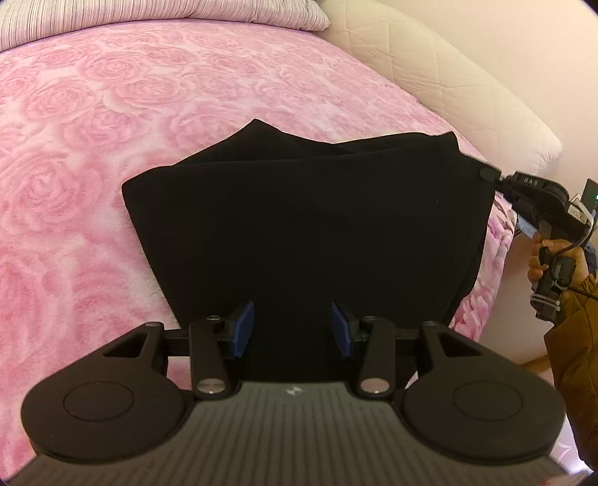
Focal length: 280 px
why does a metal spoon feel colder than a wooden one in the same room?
metal conducts heat away from your hand faster than wood does.
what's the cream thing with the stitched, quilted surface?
it looks like a padded headboard.
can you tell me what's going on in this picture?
a piece of black fabric is on a bed with a pink rose-patterned cover, with one gripper at the bottom and another held by a hand on the right.
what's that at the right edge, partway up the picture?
a hand holding a black gripper device
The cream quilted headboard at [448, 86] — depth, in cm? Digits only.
68.7
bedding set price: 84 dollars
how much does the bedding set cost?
84 dollars
